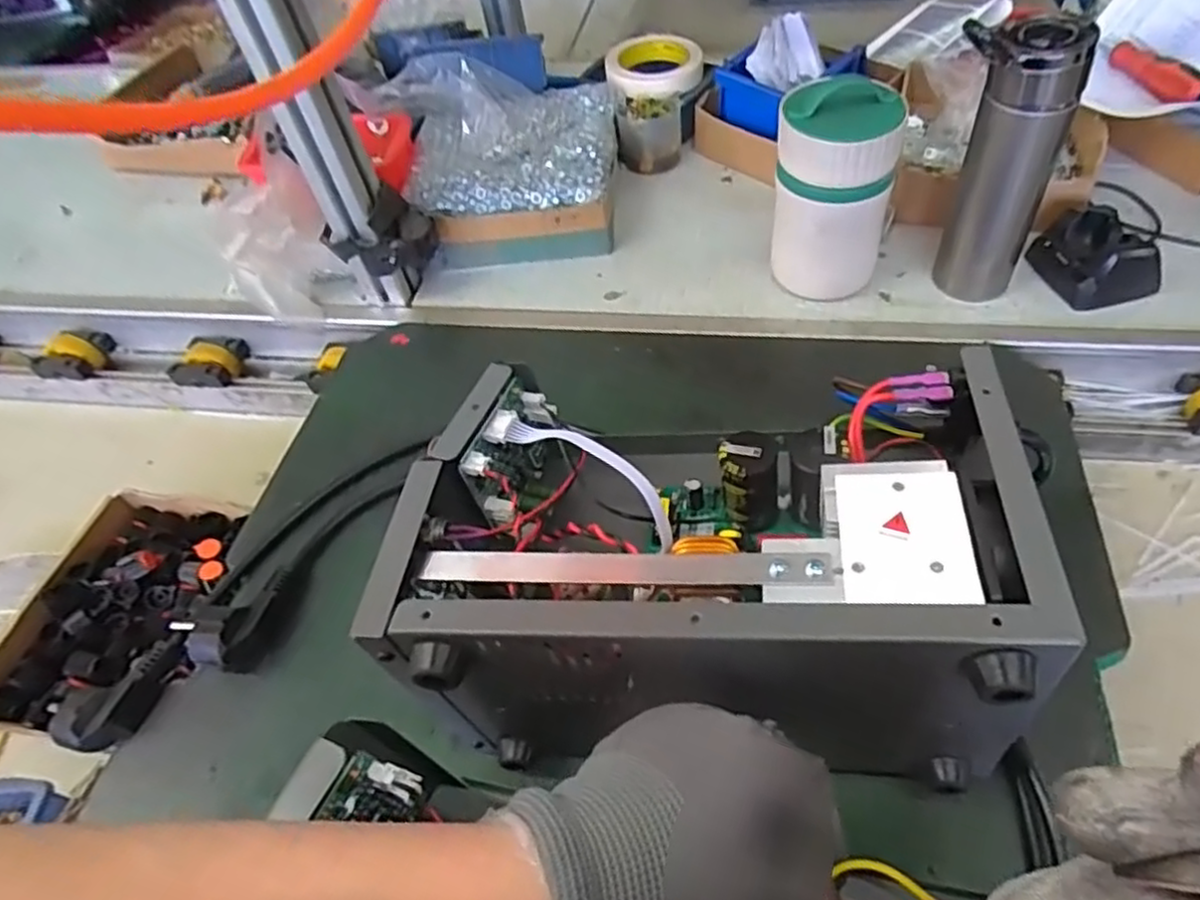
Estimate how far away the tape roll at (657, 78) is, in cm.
78.3
